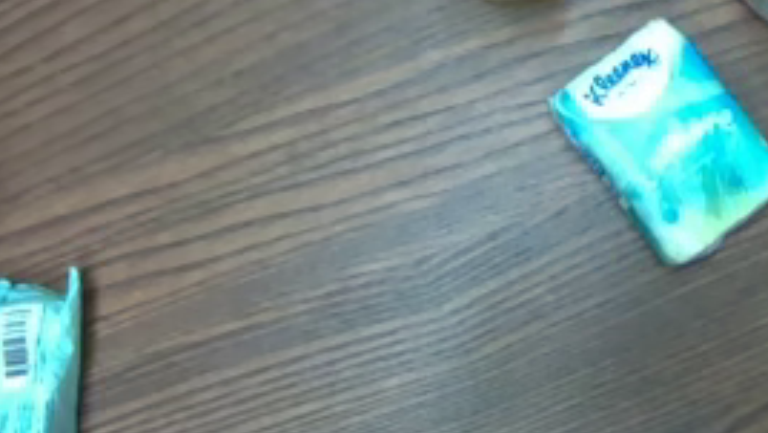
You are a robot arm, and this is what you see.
Operator: Estimate depth: the teal tissue pack at [654, 121]. In millimeters, please.
Robot: Depth: 321 millimetres.
Operator: How long is the teal tissue pack at [654, 121] at its longest point? In millimeters, please.
Robot: around 72 millimetres
Operator: The teal tissue pack at [654, 121] width? In millimeters, please.
Robot: 51 millimetres, roughly.
